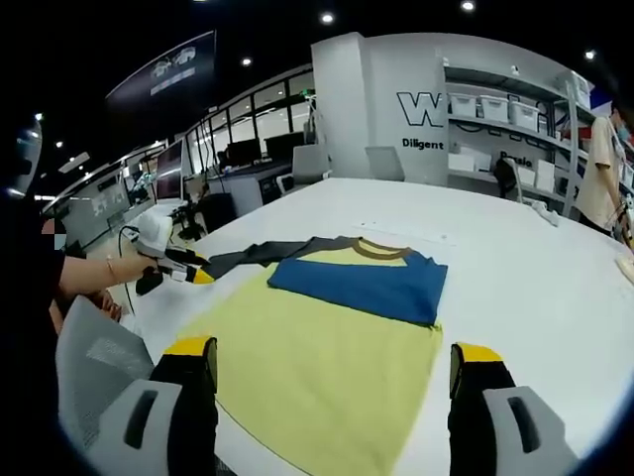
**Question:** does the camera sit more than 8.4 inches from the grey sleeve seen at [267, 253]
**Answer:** yes

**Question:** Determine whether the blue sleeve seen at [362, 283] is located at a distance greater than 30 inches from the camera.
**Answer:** no

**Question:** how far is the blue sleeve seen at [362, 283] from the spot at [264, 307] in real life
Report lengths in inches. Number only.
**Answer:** 6.9

